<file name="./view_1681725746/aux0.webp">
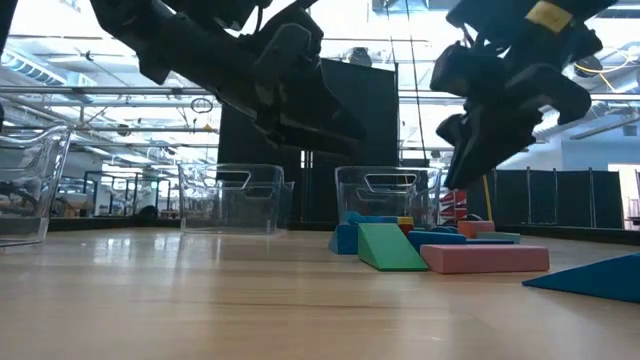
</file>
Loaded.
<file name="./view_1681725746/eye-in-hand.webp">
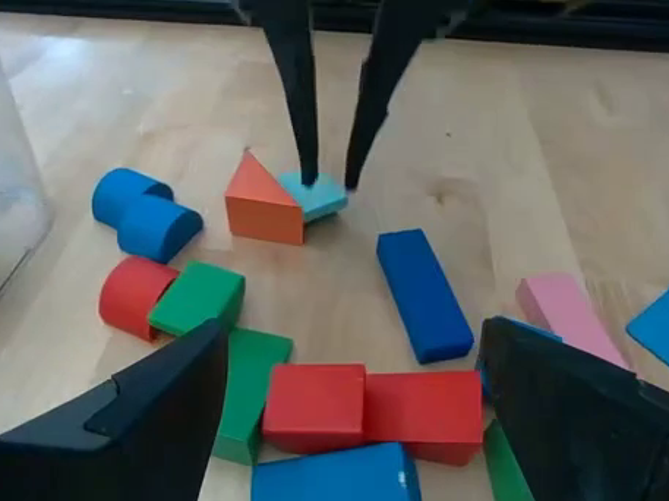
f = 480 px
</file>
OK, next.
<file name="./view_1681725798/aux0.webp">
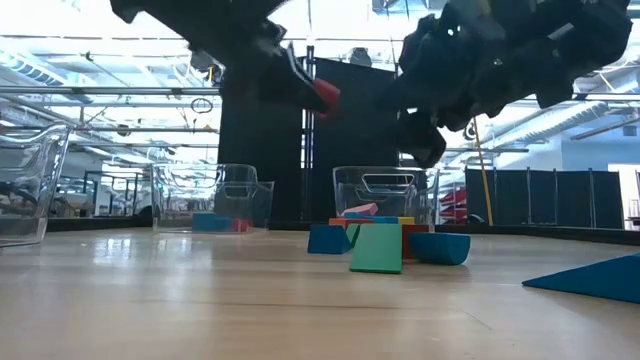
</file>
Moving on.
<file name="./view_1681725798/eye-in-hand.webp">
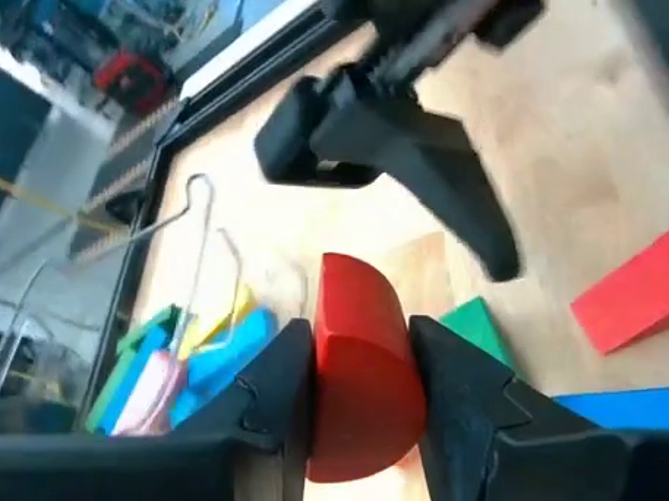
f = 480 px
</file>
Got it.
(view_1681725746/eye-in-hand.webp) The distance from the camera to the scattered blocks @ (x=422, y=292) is 22.6 cm.
